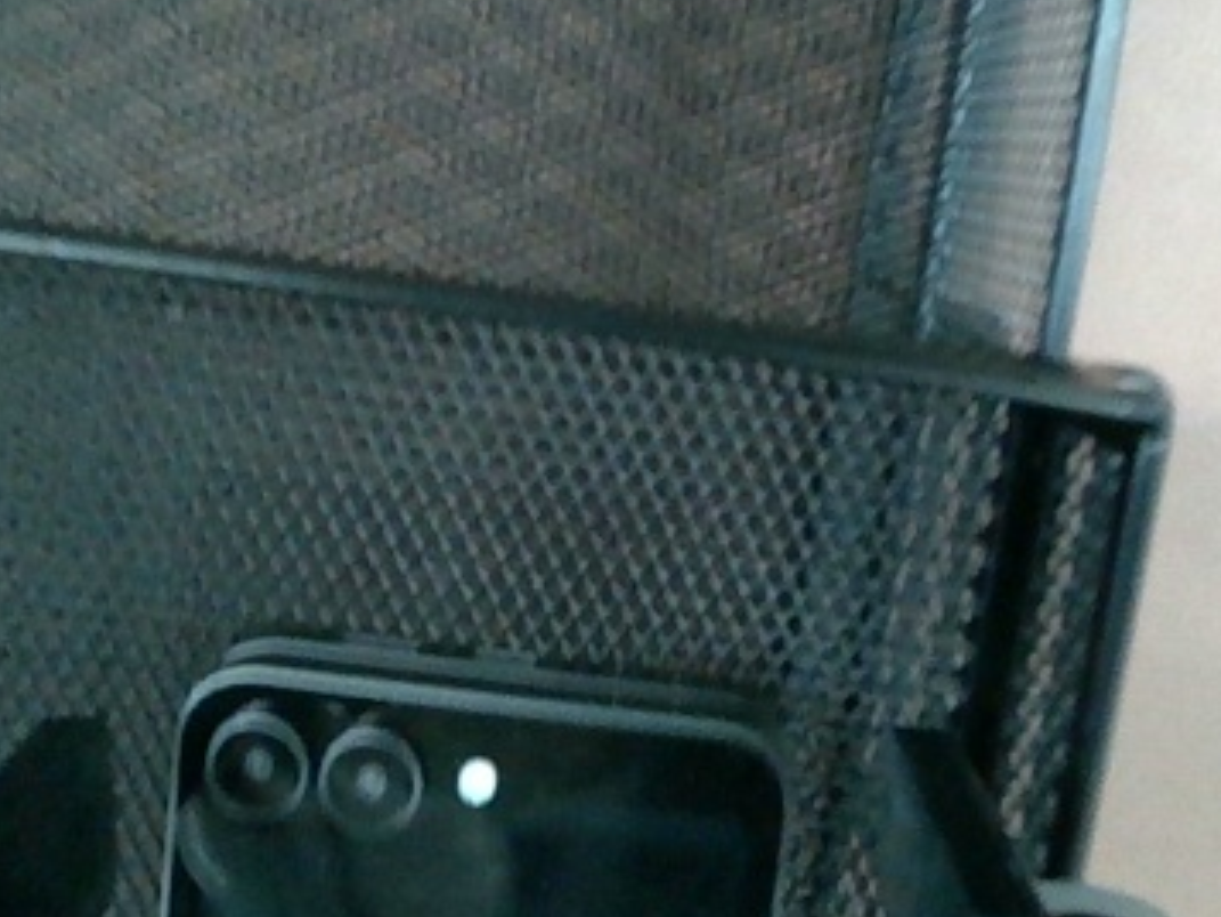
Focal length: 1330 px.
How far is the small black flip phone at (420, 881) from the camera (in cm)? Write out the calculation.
Real span ≈ 7.0 cm
Edges: (169, 881), (774, 881)
Apparent span = 774 - 169 = 605 px
Depth = focal length × real span / apparent span = 1330 × 7.0 / 605 = 15.4 cm
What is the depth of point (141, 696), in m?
0.286
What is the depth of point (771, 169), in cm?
28.2
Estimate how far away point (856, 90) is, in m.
0.281
